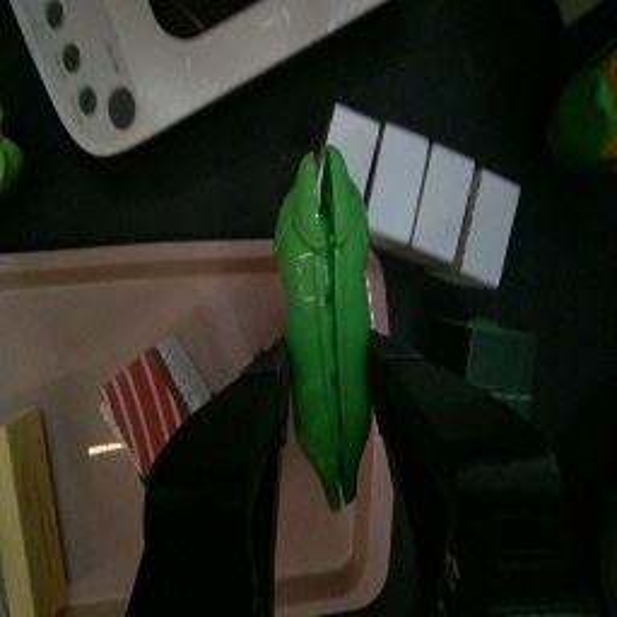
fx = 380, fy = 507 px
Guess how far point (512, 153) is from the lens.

It's roughly 19.9 cm from the lens.

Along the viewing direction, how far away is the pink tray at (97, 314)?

Its depth is about 17.9 cm.

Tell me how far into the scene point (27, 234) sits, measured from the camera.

The depth is 17.4 cm.

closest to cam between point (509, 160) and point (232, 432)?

Point (232, 432) sits closer.

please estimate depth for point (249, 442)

Around 8.0 cm.

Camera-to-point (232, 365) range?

Point (232, 365) sits about 18.5 cm away.

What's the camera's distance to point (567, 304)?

Roughly 20.4 cm from the viewpoint.

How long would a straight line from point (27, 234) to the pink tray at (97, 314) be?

It's about 4.1 cm.

